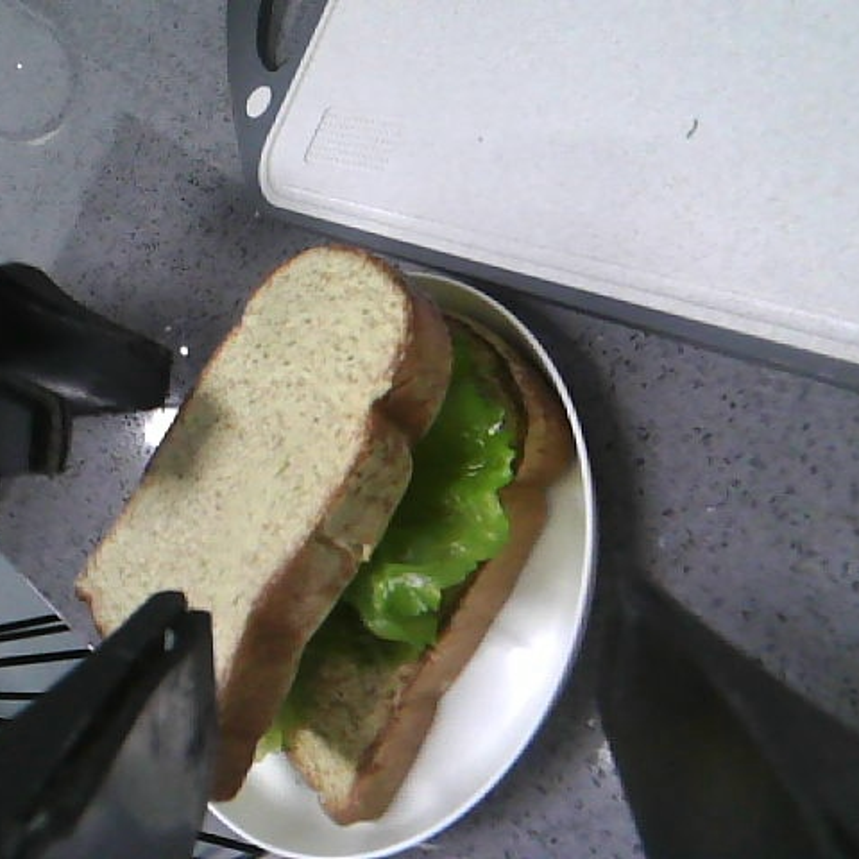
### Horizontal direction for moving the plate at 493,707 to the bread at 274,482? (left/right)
left

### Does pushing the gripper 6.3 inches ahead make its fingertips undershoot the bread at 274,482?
no

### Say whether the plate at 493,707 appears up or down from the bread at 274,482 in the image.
down

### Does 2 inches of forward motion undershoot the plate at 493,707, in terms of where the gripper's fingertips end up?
yes

